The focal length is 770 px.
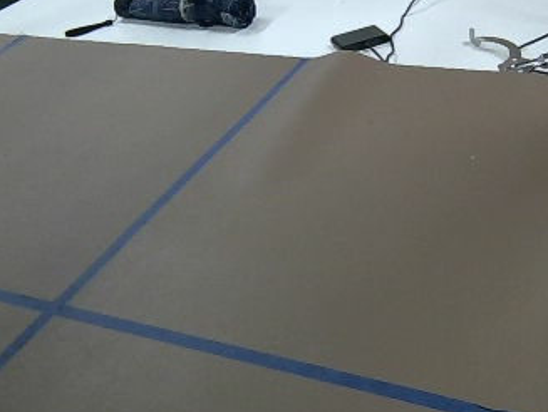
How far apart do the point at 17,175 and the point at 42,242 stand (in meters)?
0.121

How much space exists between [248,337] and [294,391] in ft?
0.186

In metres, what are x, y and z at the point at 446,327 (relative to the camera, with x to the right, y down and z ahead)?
(0.106, 0.075, 0.469)

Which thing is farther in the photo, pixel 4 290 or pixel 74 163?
pixel 74 163

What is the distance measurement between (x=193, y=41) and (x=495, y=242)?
0.772 metres

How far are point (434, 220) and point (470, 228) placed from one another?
28mm

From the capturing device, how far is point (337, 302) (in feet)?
1.663

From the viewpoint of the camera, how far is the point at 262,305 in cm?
51.8

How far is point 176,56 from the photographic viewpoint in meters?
0.888

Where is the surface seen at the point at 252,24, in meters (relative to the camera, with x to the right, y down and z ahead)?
(-0.033, -0.284, 1.212)

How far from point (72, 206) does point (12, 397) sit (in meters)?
0.202

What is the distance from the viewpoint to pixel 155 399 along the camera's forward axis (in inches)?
18.51

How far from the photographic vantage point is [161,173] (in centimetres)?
68.1

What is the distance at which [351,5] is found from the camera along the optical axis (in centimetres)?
120.7

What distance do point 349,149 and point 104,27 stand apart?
761 mm

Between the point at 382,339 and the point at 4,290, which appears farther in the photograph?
the point at 4,290

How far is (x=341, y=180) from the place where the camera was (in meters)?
0.622

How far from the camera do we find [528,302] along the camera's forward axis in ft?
1.548

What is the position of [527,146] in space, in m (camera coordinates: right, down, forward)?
(0.207, -0.049, 0.613)

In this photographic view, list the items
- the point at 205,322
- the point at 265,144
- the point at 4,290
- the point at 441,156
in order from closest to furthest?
the point at 205,322, the point at 4,290, the point at 441,156, the point at 265,144

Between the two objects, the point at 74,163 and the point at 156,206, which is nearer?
the point at 156,206

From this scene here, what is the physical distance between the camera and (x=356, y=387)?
44.5cm

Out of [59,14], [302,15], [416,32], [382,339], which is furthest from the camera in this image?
[59,14]
